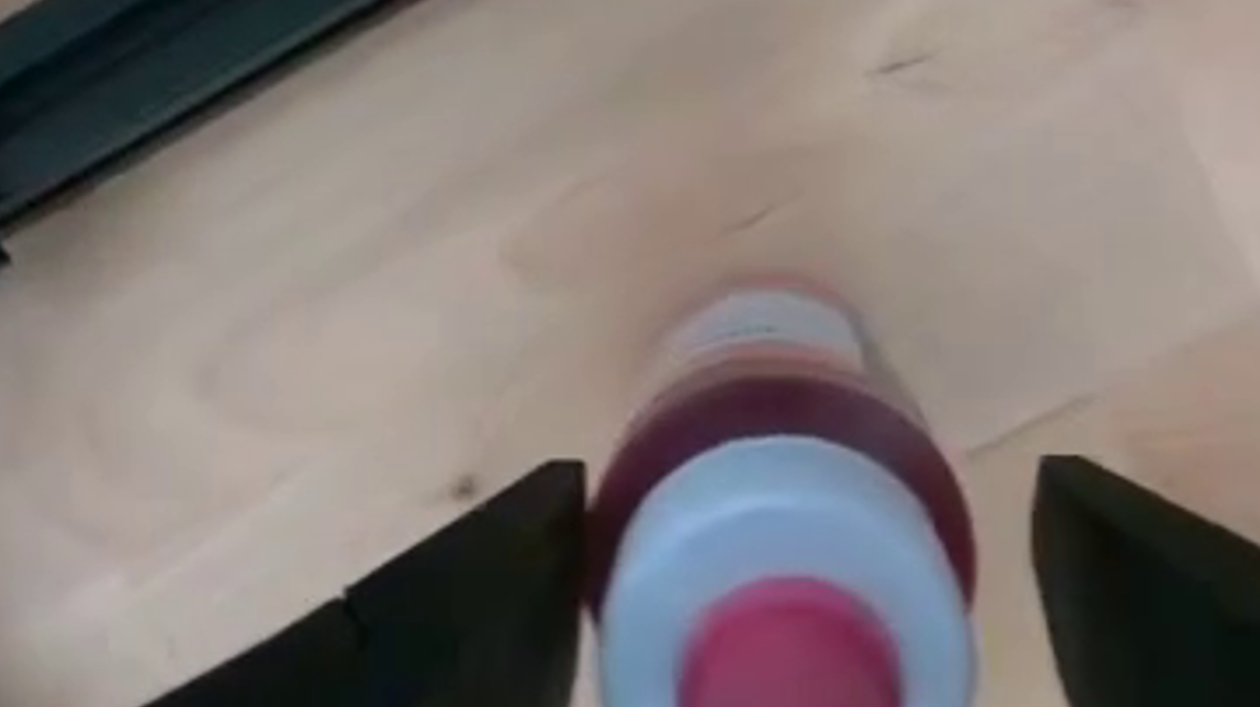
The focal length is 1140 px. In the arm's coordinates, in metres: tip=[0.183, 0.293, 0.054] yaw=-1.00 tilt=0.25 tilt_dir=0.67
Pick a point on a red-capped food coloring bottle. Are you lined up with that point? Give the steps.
Red-capped food coloring bottle: at (775, 589)
Where the gripper would land: (825, 510)
Offset right in the picture: about -0.006 m
Offset up in the picture: about 0.004 m
Picture right, in the arm's axes = (cos(yaw), sin(yaw)) = (cos(-1.00), sin(-1.00)) = (0.540, -0.841)
Picture up, in the arm's axes = (-sin(yaw), cos(yaw)) = (0.841, 0.540)
Move = offset right * picture right + offset up * picture up = -0.006 * (0.540, -0.841) + 0.004 * (0.841, 0.540) = (0.000, 0.007) m
Target = tip + move = (0.183, 0.293) + (0.000, 0.007) = (0.183, 0.300) m
Distance to move = sqrt(0.000^2 + 0.007^2) = 0.007 m
Lined up (within 0.02 m)? 0.007 < 0.02, so yes
